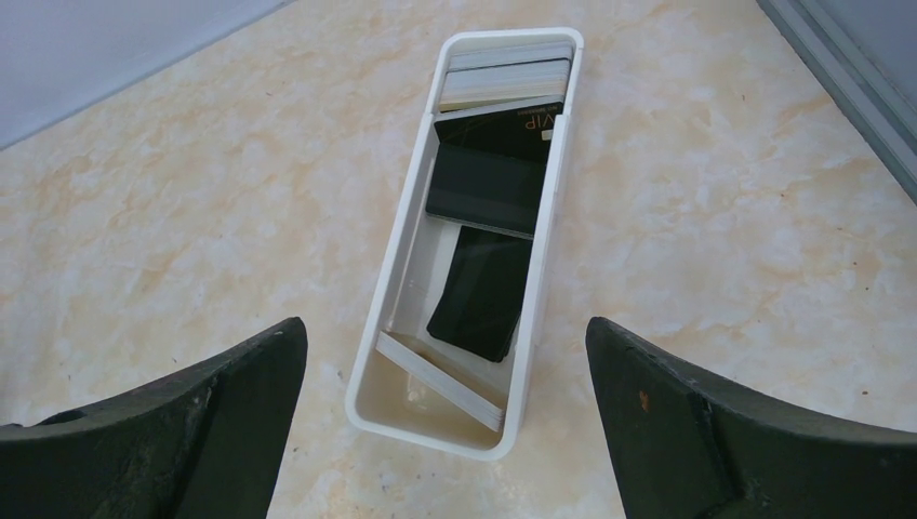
From this vantage point, how far off is the white tray at (396, 408), in inches?
about 11 inches

To grab the white tray at (396, 408), do I steer left or right?
left

